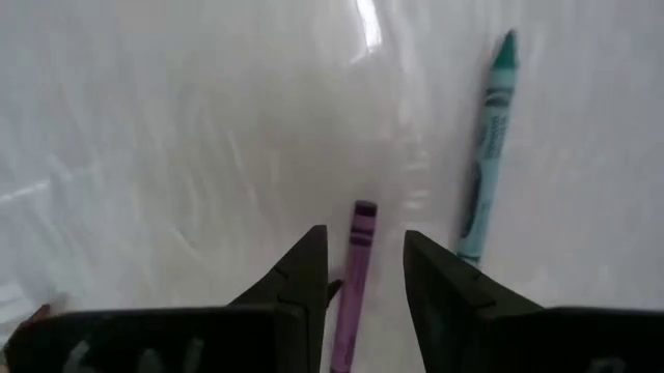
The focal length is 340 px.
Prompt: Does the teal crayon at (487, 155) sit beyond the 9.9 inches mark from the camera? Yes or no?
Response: No.

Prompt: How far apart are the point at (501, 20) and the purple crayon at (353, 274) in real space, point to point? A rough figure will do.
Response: 4 inches.

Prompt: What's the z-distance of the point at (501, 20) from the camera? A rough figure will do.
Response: 4 inches.

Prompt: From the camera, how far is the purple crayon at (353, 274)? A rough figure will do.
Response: 5 inches.

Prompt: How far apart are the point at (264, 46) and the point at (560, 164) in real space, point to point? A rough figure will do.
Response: 5 inches.

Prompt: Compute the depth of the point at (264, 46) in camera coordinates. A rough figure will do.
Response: 4 inches.

